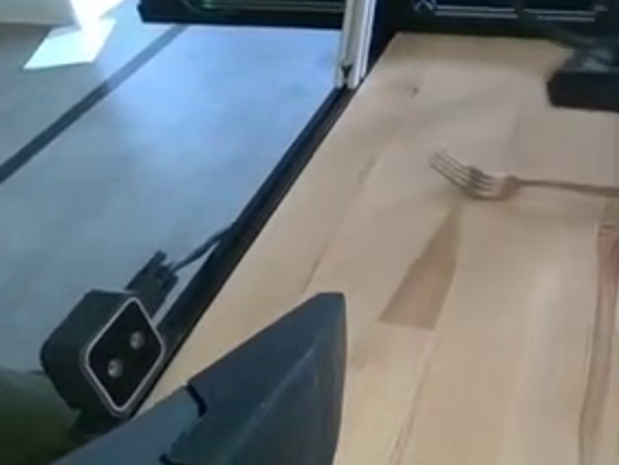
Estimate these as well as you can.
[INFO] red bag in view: no
[INFO] the shiny metal fork at (595, 190) distance to camera (cm): 44
